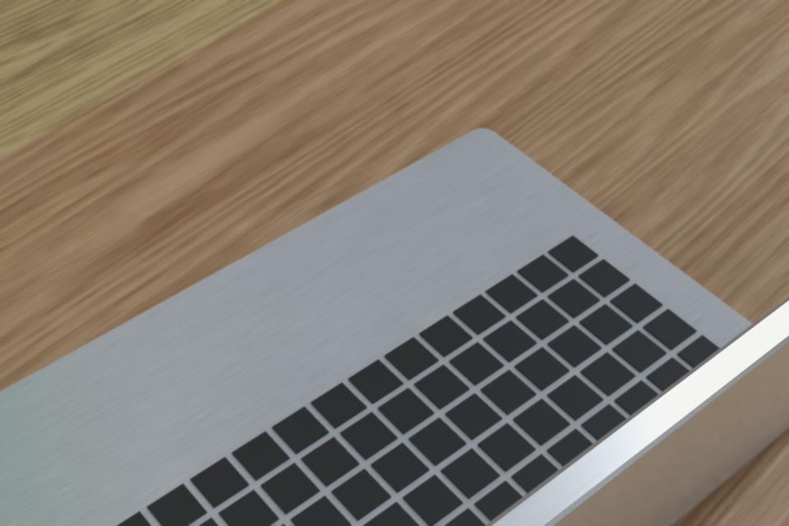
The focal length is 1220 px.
Operator: How far are the point at (311, 5) and the point at (573, 325) from each other?
(A) 27.9 cm (B) 59.4 cm (C) 126.3 cm
Robot: A
Operator: distance from camera to the point at (703, 418)?
(A) 8.2 cm (B) 15.0 cm (C) 27.3 cm (D) 4.5 cm
Robot: C
Operator: How far does the point at (99, 383) lie from the point of view of this shot?
(A) 14.4 cm (B) 26.6 cm (C) 49.1 cm
Robot: C
Operator: Which one is farther, camera-wise: the point at (662, 365) or the point at (311, 5)?
(A) the point at (662, 365) (B) the point at (311, 5)
Robot: B
Operator: Let me know the depth of the point at (573, 325).
(A) 90.5 cm (B) 29.2 cm (C) 51.5 cm
Robot: C
